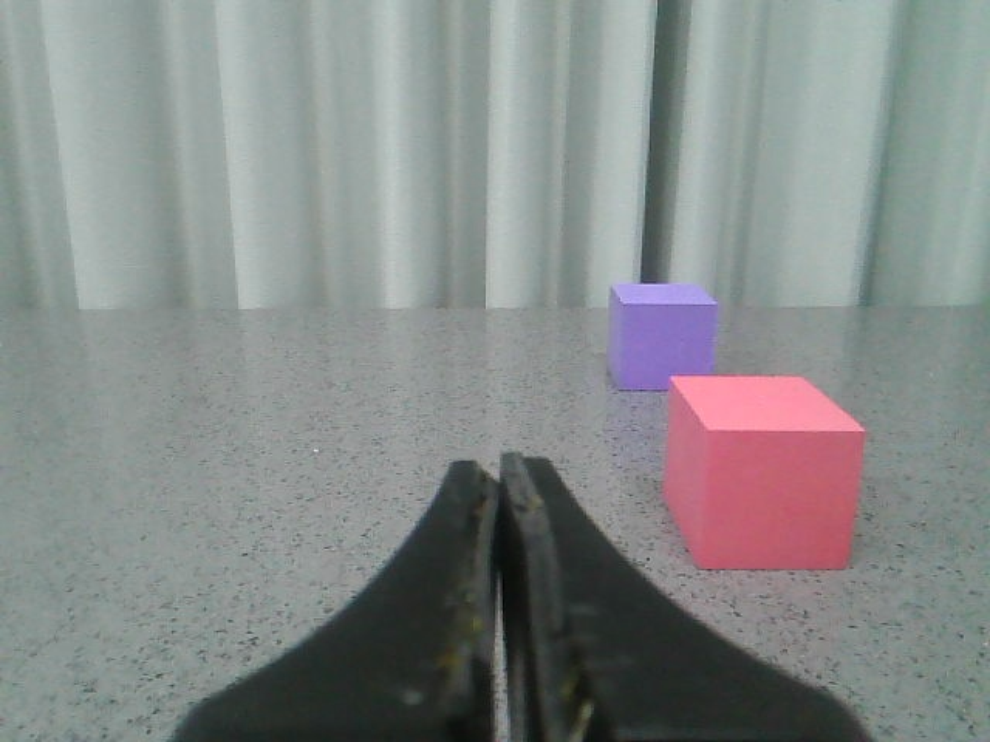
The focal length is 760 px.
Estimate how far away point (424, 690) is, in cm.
5.7
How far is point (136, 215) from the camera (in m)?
0.700
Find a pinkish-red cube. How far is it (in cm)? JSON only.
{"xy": [761, 469], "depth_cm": 29.0}
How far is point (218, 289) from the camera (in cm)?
73.7
